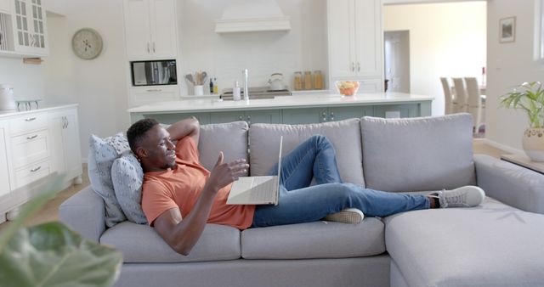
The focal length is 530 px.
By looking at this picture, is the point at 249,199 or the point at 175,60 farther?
the point at 175,60

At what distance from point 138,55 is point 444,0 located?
4.05 metres

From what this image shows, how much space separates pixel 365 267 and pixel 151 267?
3.10 ft

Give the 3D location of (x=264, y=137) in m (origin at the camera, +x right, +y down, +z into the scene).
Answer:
(-0.04, -0.04, 2.98)

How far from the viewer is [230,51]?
24.1ft

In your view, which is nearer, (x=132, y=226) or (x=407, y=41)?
(x=132, y=226)

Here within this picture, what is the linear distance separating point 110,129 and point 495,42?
208 inches

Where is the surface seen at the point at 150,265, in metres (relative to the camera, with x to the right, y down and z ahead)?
(-0.54, 0.54, 2.34)

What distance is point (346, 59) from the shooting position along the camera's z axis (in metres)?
6.82

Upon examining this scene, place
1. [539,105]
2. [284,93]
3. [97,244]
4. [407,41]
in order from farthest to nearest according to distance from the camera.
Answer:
1. [407,41]
2. [284,93]
3. [539,105]
4. [97,244]

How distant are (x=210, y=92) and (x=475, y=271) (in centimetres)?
578

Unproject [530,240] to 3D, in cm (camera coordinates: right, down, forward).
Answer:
(95, 36, 194)

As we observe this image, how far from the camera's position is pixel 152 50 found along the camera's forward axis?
678 centimetres

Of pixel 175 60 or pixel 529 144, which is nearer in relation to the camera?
pixel 529 144

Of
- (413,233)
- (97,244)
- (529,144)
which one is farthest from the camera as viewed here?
(529,144)

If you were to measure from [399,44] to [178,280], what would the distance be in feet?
30.0

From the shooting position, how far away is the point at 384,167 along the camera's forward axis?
115 inches

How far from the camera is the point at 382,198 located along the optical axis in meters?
2.43

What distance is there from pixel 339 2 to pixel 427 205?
470 centimetres

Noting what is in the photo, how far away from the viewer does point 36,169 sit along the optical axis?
4.95m

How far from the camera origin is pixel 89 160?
8.08ft

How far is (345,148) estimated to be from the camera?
2936 millimetres

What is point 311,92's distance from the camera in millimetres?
6938
